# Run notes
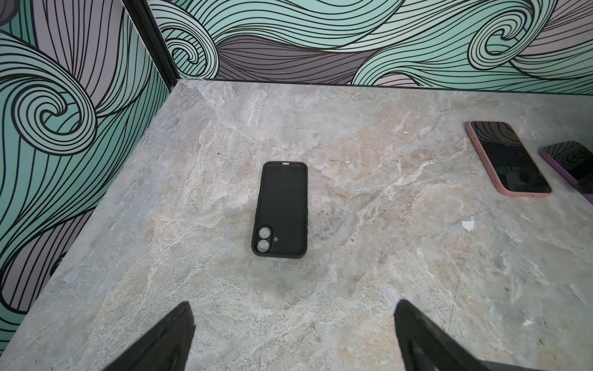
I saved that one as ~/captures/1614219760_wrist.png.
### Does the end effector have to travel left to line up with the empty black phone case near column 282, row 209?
yes

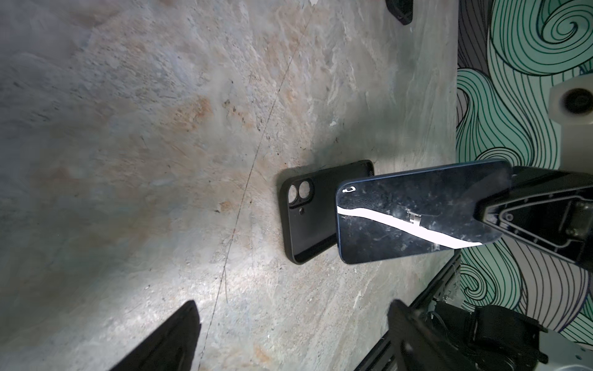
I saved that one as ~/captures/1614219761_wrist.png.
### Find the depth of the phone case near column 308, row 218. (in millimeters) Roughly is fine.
201 mm

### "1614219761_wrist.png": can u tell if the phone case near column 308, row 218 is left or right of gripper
right

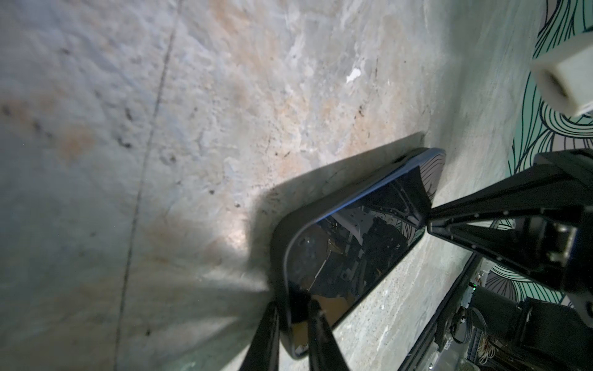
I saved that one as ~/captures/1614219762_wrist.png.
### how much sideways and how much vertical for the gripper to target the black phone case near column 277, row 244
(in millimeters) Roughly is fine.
5 mm to the left, 33 mm up

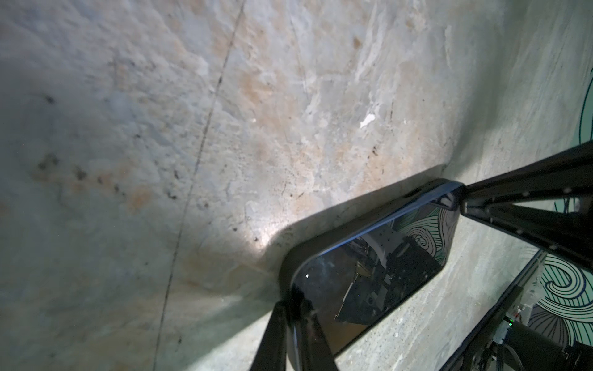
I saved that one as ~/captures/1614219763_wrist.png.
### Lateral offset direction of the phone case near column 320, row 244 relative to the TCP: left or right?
right

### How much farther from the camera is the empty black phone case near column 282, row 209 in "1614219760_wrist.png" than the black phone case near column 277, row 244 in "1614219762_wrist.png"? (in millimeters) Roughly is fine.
228 mm

